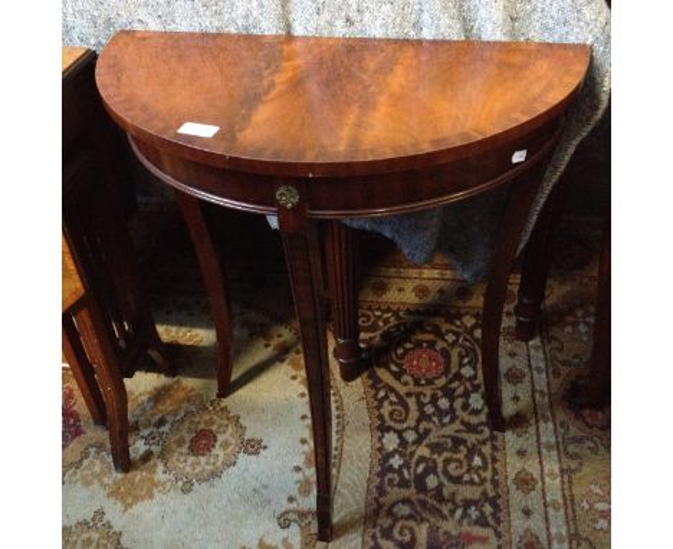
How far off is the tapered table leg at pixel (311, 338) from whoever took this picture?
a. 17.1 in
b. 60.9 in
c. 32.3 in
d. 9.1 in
b.
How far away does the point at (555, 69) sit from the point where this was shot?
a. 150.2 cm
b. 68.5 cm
a.
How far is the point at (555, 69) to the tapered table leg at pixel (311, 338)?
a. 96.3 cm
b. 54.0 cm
b.
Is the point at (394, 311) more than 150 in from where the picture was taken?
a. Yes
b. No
b.
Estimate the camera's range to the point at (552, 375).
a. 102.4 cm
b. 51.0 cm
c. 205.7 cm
c.
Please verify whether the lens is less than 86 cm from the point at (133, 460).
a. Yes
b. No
b.
